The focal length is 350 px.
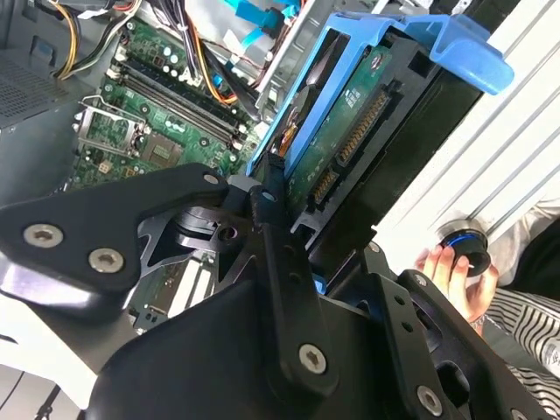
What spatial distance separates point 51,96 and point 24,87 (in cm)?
2.1

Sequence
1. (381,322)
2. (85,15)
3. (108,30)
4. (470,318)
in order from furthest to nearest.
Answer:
(470,318), (108,30), (85,15), (381,322)

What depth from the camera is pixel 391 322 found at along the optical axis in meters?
0.08

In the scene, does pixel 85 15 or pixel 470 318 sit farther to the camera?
pixel 470 318

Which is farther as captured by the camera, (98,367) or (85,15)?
(85,15)

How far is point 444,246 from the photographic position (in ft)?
1.52

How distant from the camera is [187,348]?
0.06 meters

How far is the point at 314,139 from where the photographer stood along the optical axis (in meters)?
0.14

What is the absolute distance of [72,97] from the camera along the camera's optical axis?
0.35 m

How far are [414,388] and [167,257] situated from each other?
71 mm

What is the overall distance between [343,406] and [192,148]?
38.3 centimetres

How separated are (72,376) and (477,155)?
47.2cm

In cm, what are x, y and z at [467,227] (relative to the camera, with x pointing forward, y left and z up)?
(46.4, -25.4, -2.5)

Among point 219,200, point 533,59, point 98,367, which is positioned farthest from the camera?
point 533,59

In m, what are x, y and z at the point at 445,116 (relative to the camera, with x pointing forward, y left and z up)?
(0.095, -0.046, 0.025)

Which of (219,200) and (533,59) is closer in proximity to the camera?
(219,200)

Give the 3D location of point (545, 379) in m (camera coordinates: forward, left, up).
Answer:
(0.622, -0.484, -0.310)

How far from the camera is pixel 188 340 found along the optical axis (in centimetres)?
6.3

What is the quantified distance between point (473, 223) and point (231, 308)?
48.1 centimetres

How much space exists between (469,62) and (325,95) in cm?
6.3

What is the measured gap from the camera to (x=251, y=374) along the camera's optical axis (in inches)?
2.46

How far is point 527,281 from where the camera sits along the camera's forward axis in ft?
2.38

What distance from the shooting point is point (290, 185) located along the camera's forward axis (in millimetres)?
138
